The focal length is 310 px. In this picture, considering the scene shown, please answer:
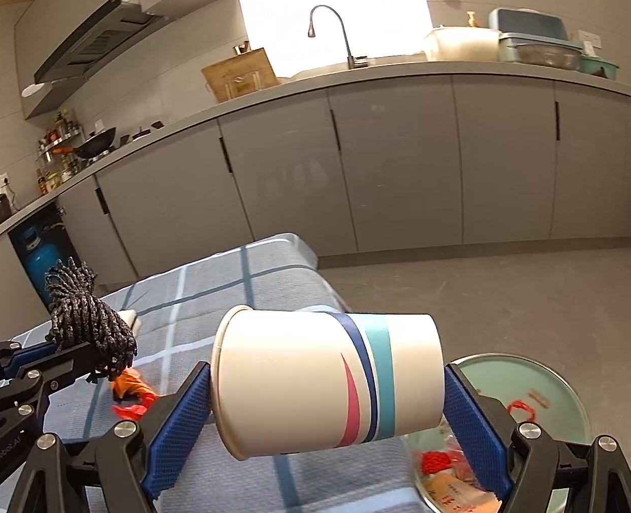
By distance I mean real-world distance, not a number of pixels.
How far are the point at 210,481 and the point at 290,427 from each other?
13.9 centimetres

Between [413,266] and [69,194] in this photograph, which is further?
[69,194]

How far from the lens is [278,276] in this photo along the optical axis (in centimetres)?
39.7

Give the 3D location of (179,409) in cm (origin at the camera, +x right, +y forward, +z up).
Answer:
(-4.2, 8.0, -4.5)

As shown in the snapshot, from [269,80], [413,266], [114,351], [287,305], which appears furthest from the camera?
[269,80]

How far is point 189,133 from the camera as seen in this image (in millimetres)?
1114

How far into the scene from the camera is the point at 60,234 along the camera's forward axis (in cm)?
151.4

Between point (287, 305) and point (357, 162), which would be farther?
point (357, 162)

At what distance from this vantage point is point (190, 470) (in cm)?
17.9

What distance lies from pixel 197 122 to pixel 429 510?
128.5 centimetres

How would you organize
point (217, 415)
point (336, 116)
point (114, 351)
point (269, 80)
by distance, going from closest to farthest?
point (217, 415)
point (114, 351)
point (336, 116)
point (269, 80)

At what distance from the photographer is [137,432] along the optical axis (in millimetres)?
64

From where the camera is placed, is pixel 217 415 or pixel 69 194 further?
pixel 69 194

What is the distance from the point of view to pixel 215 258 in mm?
491

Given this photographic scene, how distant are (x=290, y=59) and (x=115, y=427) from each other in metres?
1.70

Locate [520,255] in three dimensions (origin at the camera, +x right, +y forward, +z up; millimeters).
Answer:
(855, 1107, 21)

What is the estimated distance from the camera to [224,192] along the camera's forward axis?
4.012 feet

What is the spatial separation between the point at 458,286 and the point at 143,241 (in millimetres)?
1475

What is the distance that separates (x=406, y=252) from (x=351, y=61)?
2.999 ft

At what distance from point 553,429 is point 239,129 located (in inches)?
48.06

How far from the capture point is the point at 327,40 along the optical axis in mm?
1266

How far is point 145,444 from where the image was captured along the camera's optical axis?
63mm

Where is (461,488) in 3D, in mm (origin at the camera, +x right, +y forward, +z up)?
(183, 278, -286)
